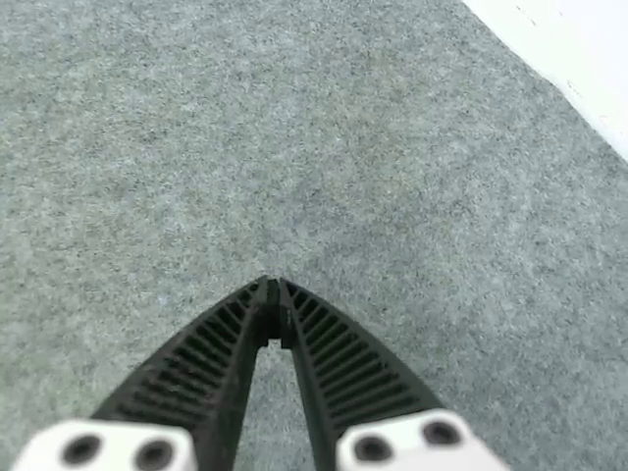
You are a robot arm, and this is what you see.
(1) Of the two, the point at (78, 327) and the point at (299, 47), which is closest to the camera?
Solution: point at (78, 327)
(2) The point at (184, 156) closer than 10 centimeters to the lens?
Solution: Nope
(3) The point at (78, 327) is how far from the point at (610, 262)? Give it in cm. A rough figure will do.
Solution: 24
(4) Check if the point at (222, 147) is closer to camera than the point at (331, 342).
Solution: Nope
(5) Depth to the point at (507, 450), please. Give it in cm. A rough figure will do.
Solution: 18
